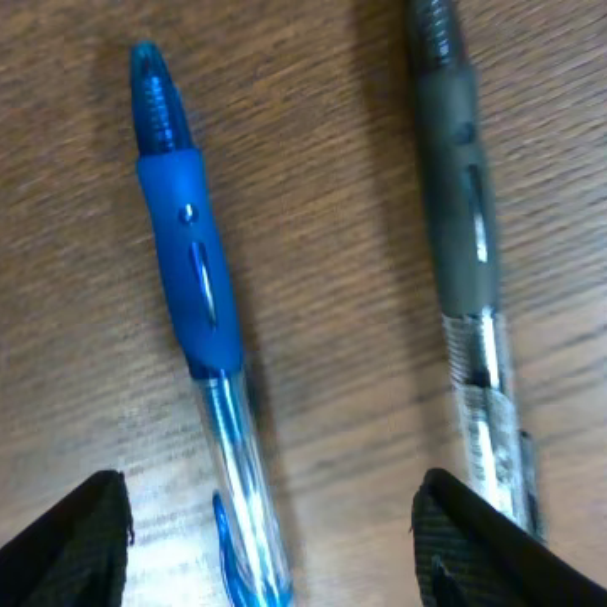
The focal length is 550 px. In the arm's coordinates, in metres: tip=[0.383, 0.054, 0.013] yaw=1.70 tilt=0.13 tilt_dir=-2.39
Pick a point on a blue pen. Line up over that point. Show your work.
Blue pen: pixel (196, 279)
Spot straight below the gripper: (285, 426)
Error right in the picture ≈ -0.015 m
Error up in the picture ≈ 0.036 m
Picture right, in the arm's axes = (cos(yaw), sin(yaw)) = (cos(1.70), sin(1.70)) = (-0.129, 0.992)
Picture up, in the arm's axes = (-sin(yaw), cos(yaw)) = (-0.992, -0.129)
Move = error right * picture right + error up * picture up = -0.015 * (-0.129, 0.992) + 0.036 * (-0.992, -0.129) = (-0.034, -0.020) m
Goal = tip + move = (0.383, 0.054) + (-0.034, -0.020) = (0.349, 0.034) m
Length of the move = sqrt((-0.034)^2 + (-0.020)^2) = 0.039 m
Lined up already (within 0.02 m)? 0.039 >= 0.02, so no
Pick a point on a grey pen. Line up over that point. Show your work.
Grey pen: pixel (457, 188)
Spot straight below the gripper: (285, 426)
Error right in the picture ≈ 0.028 m
Error up in the picture ≈ 0.053 m
Picture right, in the arm's axes = (cos(yaw), sin(yaw)) = (cos(1.70), sin(1.70)) = (-0.129, 0.992)
Picture up, in the arm's axes = (-sin(yaw), cos(yaw)) = (-0.992, -0.129)
Move = error right * picture right + error up * picture up = 0.028 * (-0.129, 0.992) + 0.053 * (-0.992, -0.129) = (-0.056, 0.021) m
Goal = tip + move = (0.383, 0.054) + (-0.056, 0.021) = (0.327, 0.075) m
Length of the move = sqrt((-0.056)^2 + 0.021^2) = 0.060 m
Lined up already (within 0.02 m)? 0.060 >= 0.02, so no
